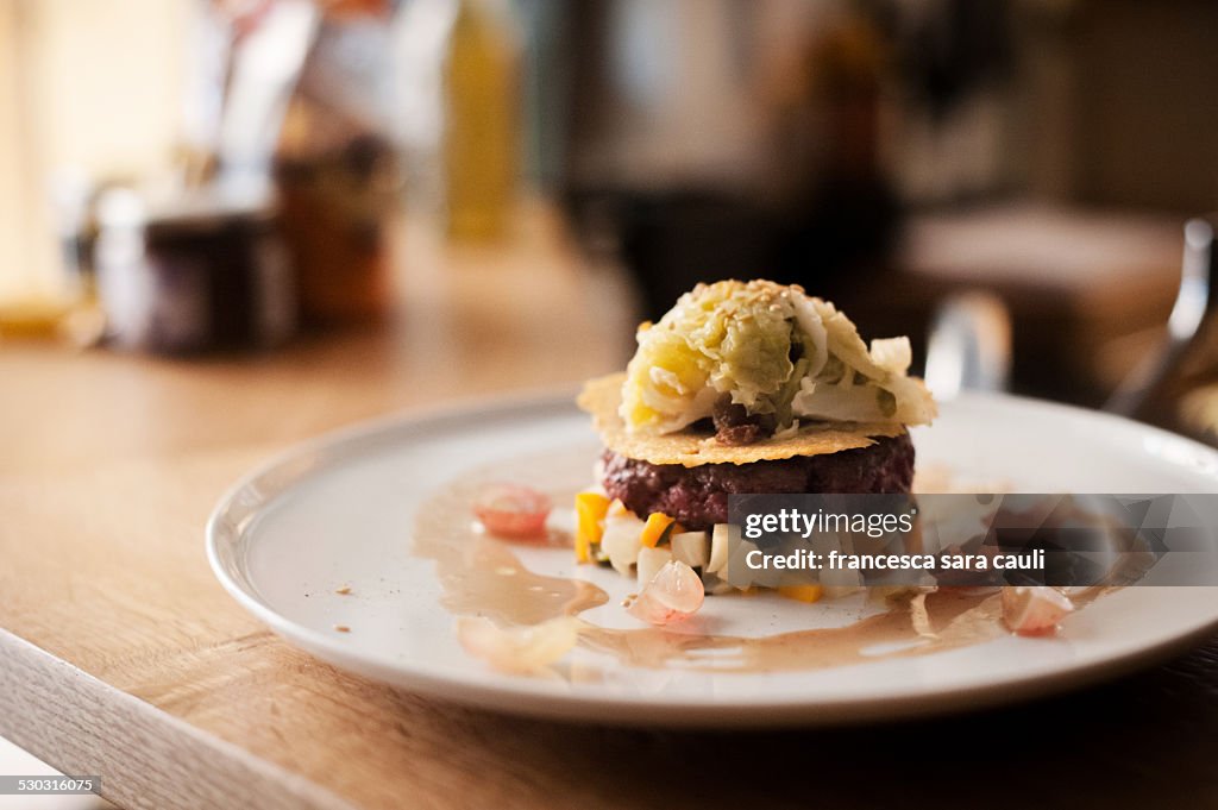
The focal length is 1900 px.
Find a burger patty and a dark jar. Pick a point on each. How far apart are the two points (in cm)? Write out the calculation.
Burger patty: at (755, 477), depth ~ 41.2 cm
Dark jar: at (195, 272), depth ~ 72.9 cm
Gap in the image plane ~ 20.2 cm
Depth gap = 72.9 - 41.2 = 31.7 cm
Total distance = sqrt(gap in the image plane**2 + depth gap**2) = sqrt(20.2**2 + 31.7**2) = 37.6 cm
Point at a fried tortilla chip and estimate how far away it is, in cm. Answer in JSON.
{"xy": [707, 445], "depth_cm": 42.1}
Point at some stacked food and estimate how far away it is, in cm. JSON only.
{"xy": [738, 428], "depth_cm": 42.0}
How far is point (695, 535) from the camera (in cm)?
41.0
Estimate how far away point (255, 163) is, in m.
0.797
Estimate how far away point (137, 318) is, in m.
0.746
